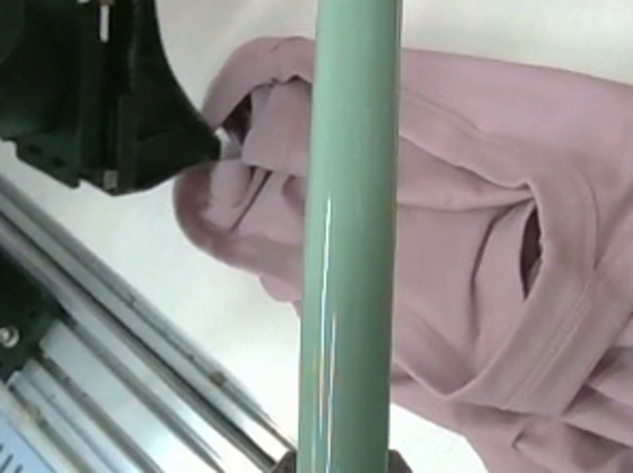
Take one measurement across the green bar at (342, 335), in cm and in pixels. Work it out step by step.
True size ~ 1.1 cm
Endpoints: (301, 335), (390, 337)
Size in the image = sqrt((390 - 301)**2 + (337 - 335)**2) = 89 px
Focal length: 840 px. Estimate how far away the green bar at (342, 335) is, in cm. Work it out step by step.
Distance = focal length * true size / size in the image = 840 * 1.1 / 89 = 10.4 cm
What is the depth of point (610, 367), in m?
0.361
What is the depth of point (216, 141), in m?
0.447
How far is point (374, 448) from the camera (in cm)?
10.3
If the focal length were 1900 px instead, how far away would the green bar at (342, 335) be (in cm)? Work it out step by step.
Distance = focal length * true size / size in the image = 1900 * 1.1 / 89 = 23.5 cm
